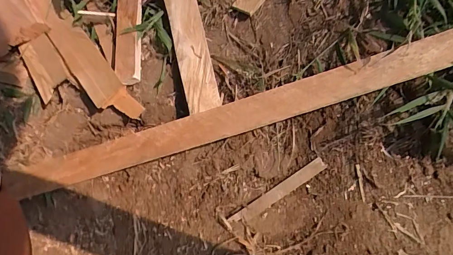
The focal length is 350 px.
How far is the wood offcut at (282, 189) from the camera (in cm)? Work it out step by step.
Edges: (234, 221), (323, 161)
Actual size ≈ 17.4 cm
Size in pixels = √((323 − 234)² + (221 − 161)²) = 107 px
Depth = focal length × actual size / size in pixels = 350 × 17.4 / 107 = 56.9 cm
